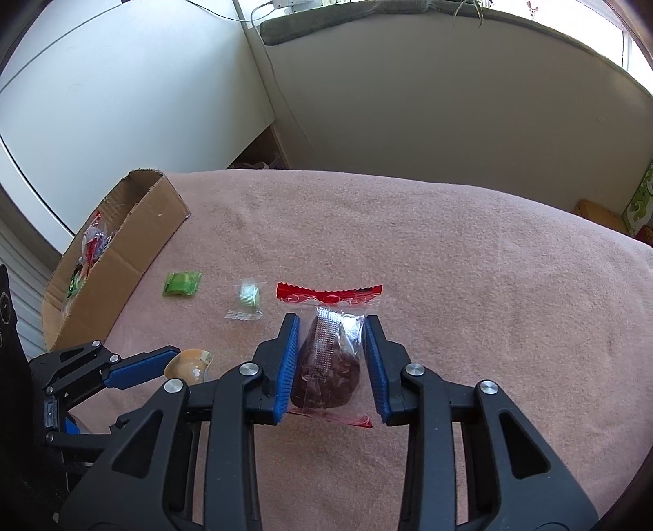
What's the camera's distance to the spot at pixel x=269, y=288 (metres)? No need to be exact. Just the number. 0.19
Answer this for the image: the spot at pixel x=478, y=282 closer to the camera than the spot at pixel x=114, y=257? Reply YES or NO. YES
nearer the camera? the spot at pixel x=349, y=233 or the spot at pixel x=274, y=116 spot at pixel x=349, y=233
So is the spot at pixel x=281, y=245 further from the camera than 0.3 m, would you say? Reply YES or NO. NO
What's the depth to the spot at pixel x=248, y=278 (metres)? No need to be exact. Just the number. 0.20
